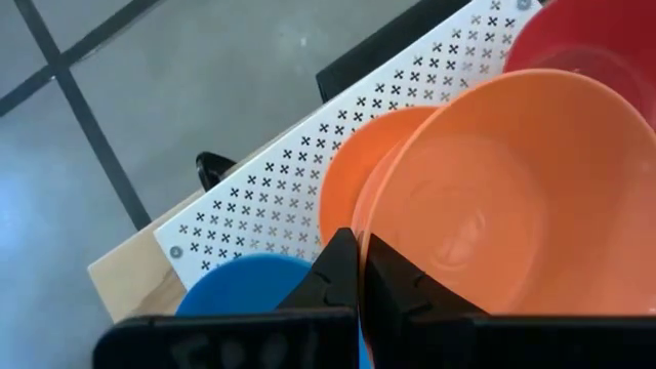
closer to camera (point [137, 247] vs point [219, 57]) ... point [137, 247]
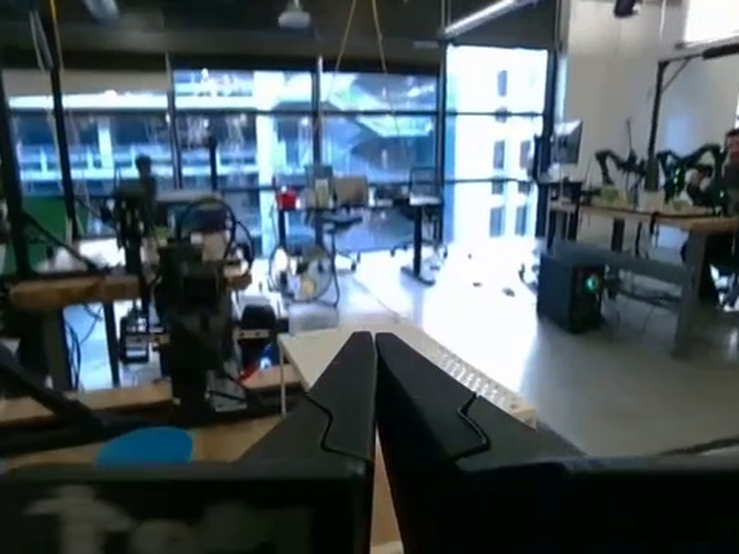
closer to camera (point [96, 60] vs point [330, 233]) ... point [96, 60]
